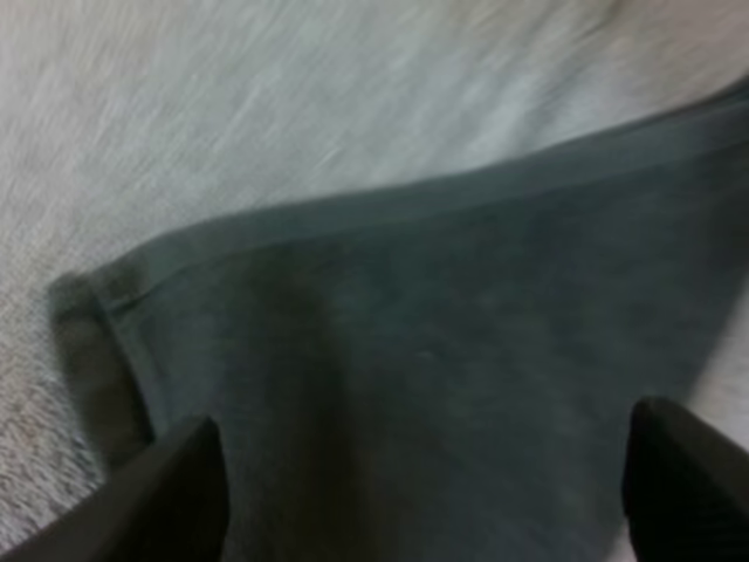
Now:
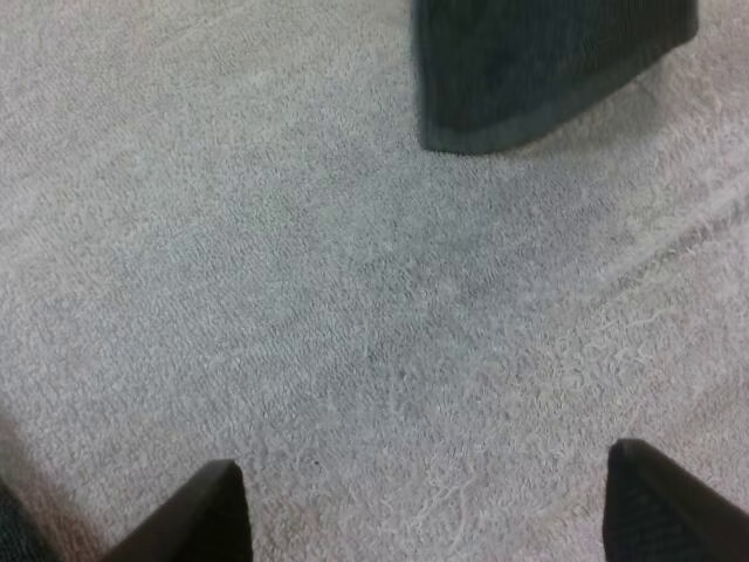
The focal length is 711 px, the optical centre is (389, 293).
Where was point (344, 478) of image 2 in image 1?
out of view
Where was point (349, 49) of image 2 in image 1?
out of view
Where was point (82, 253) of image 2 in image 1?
out of view
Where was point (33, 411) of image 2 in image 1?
out of view
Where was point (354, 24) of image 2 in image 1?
out of view
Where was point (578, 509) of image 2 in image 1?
out of view
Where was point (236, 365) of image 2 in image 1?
out of view
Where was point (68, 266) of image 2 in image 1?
out of view
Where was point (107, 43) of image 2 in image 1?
out of view
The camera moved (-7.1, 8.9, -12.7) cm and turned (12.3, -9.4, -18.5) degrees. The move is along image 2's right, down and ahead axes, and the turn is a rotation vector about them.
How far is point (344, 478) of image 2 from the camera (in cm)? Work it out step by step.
In image 1: out of view, so can't triangulate
Depth ~ 28.7 cm
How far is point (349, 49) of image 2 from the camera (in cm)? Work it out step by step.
In image 1: out of view, so can't triangulate
Depth ~ 35.5 cm
